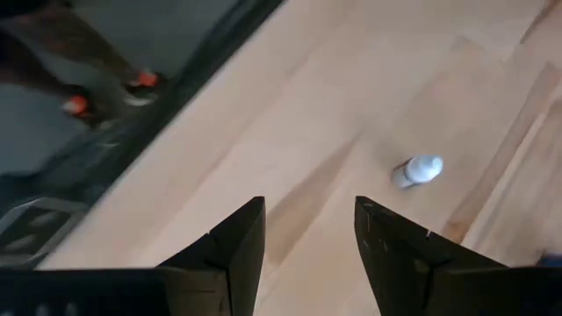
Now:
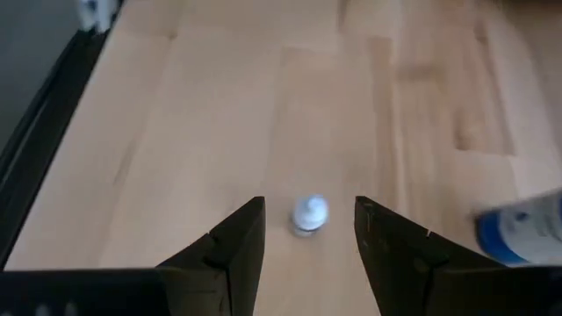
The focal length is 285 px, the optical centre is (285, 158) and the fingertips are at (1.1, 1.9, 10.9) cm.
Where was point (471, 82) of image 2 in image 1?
out of view
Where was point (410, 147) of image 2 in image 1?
[521, 172]
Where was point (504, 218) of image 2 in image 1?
out of view
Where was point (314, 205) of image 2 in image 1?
[435, 161]
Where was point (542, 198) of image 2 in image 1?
out of view
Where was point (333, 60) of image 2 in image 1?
[499, 65]
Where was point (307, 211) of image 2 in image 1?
[427, 163]
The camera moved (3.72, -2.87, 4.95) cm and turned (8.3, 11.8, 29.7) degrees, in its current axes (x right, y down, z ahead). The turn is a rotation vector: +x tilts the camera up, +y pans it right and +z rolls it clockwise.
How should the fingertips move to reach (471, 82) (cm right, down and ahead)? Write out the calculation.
Same point in image 1: out of view, so can't triangulate
Depth: about 22.2 cm
Right of the camera: about 14.7 cm
Down from the camera: about -6.0 cm
From the fingertips = (right, down, depth) - fingertips = (14.7, -6.0, 22.2) - (1.1, 1.9, 10.9) = (13.6, -7.9, 11.3) cm
Would closing now pinch that exact spot? no
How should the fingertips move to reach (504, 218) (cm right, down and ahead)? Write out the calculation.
Same point in image 1: out of view, so can't triangulate
Depth: about 15.8 cm
Right of the camera: about 12.3 cm
Down from the camera: about 3.4 cm
From the fingertips = (right, down, depth) - fingertips = (12.3, 3.4, 15.8) - (1.1, 1.9, 10.9) = (11.2, 1.5, 4.9) cm
Would closing now pinch that exact spot? no
